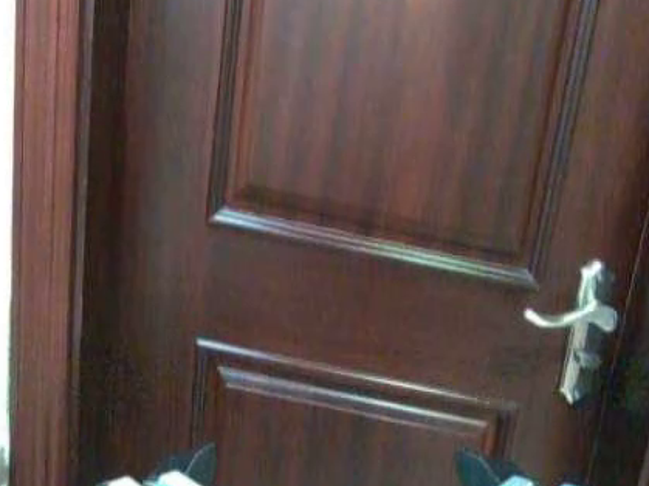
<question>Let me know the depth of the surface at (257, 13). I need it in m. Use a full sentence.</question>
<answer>The surface at (257, 13) appears at a camera distance of 0.617 m.</answer>
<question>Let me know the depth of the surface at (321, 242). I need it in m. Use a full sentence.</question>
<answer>The surface at (321, 242) appears at a camera distance of 0.645 m.</answer>
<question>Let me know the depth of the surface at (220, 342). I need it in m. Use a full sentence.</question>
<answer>The surface at (220, 342) appears at a camera distance of 0.657 m.</answer>
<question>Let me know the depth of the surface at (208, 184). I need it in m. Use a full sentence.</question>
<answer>The surface at (208, 184) appears at a camera distance of 0.638 m.</answer>
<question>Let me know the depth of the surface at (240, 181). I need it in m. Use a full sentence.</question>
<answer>The surface at (240, 181) appears at a camera distance of 0.638 m.</answer>
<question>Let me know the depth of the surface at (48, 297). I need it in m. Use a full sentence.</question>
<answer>The surface at (48, 297) appears at a camera distance of 0.546 m.</answer>
